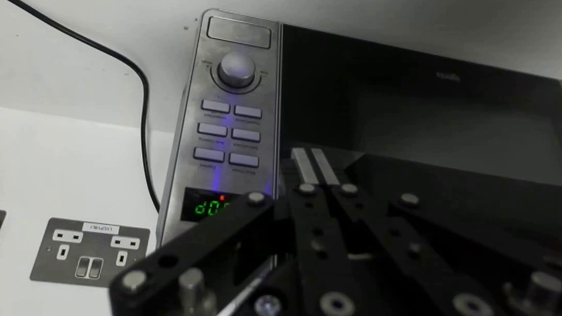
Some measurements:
### The round knob width? Reply in plain English.
To grasp the round knob, the gripper must open about 0.032 metres.

### how far apart the round knob located at (236,69) and the dark door located at (404,113)
Reply in plain English.
A straight line from the round knob to the dark door would be 0.162 metres long.

